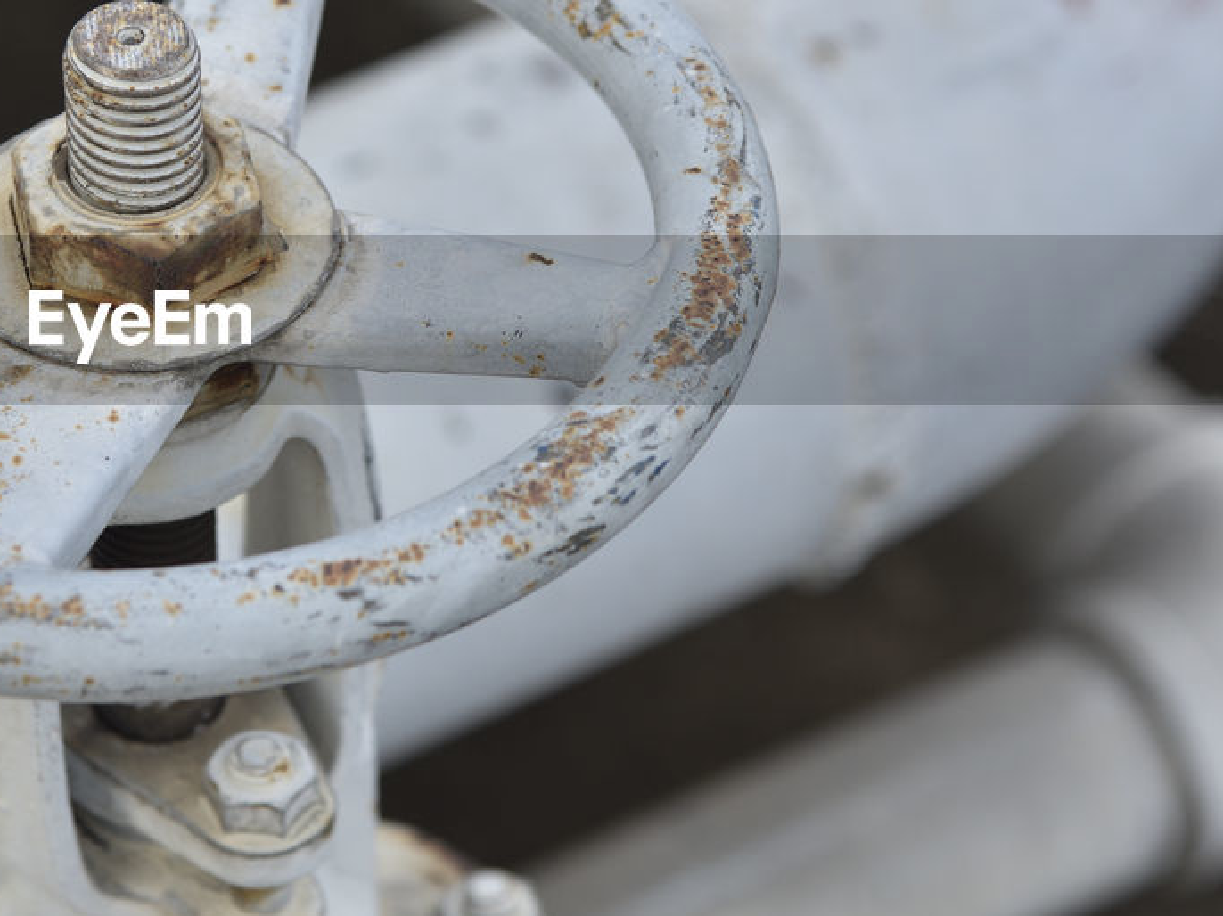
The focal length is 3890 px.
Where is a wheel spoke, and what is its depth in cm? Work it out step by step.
Location: (464, 305)
Edge pixels: (255, 350), (651, 287)
Span in pixels = √((651 − 255)² + (350 − 287)²) = 401 px
True span ≈ 7.4 cm
Distance from the camera = focal length × true span / span in pixels = 3890 × 7.4 / 401 = 71.8 cm
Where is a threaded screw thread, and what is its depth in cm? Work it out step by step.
Location: (134, 109)
Edge pixels: (129, 2), (138, 211)
Span in pixels = √((138 − 129)² + (211 − 2)²) = 209 px
True span ≈ 3.7 cm
Distance from the camera = focal length × true span / span in pixels = 3890 × 3.7 / 209 = 68.9 cm
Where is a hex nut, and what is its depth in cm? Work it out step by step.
Location: (141, 239)
Edge pixels: (15, 225), (282, 239)
Span in pixels = √((282 − 15)² + (239 − 225)²) = 267 px
True span ≈ 4.9 cm
Distance from the camera = focal length × true span / span in pixels = 3890 × 4.9 / 267 = 71.4 cm
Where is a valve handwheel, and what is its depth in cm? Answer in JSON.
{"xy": [136, 396], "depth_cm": 69.8}
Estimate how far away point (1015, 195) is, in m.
1.051
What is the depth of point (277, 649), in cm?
64.3
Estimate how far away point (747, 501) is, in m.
1.047
